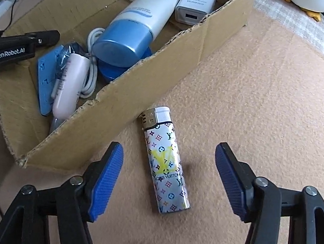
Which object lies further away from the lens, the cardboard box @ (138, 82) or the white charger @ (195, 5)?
the white charger
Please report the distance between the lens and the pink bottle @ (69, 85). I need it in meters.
0.130 m
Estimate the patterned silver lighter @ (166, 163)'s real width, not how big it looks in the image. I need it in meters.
0.023 m
